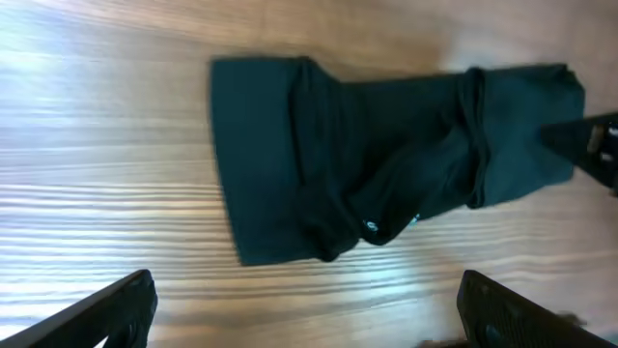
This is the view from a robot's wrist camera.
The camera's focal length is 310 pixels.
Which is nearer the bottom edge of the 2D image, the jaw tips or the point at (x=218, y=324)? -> The point at (x=218, y=324).
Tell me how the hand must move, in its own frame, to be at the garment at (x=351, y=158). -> Right by 4.1 centimeters, down by 4.8 centimeters, forward by 21.2 centimeters.
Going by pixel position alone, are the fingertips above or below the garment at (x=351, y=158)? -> Below.
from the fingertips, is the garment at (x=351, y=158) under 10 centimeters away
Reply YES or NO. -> NO.
